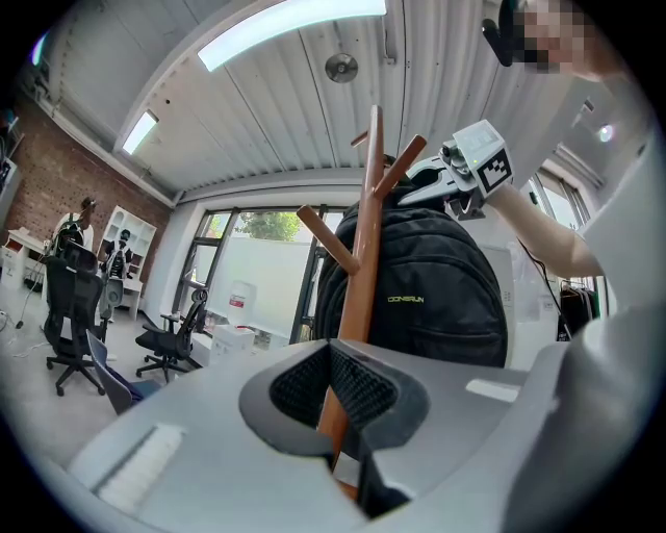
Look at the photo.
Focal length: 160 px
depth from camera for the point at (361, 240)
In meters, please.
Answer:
approx. 0.19 meters
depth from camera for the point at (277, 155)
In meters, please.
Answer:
approx. 1.83 meters
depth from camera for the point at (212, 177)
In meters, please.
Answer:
approx. 2.30 meters
